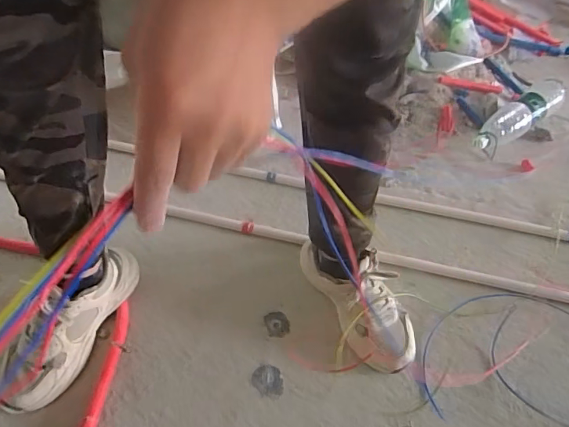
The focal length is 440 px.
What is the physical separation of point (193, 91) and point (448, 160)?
98.9 centimetres

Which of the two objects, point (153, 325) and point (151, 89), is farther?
point (153, 325)

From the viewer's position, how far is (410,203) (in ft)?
3.299

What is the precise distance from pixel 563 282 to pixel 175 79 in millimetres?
901

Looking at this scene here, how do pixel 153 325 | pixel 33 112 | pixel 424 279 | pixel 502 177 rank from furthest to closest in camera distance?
pixel 502 177, pixel 424 279, pixel 153 325, pixel 33 112

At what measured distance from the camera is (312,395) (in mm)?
680

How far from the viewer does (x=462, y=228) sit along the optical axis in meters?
0.963

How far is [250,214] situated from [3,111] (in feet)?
1.739

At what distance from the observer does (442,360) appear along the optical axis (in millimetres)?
722

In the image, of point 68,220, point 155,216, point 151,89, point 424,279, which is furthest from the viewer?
point 424,279

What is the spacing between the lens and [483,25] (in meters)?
1.569

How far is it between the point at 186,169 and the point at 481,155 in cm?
105.1

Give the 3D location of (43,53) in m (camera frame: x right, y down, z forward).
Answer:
(-0.243, -0.157, 0.470)

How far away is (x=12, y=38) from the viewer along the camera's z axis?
45.3cm

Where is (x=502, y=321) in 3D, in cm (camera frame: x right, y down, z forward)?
(39.7, 19.8, 77.3)

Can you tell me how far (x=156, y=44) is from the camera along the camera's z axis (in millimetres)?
240

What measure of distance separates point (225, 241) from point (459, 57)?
923 mm

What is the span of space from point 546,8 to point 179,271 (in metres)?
1.806

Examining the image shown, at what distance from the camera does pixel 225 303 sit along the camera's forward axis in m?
0.799

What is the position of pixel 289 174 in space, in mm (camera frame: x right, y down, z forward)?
(13, -87, 1074)

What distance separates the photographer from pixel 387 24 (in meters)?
0.454

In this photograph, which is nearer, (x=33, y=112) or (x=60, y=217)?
(x=33, y=112)

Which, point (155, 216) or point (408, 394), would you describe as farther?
point (408, 394)
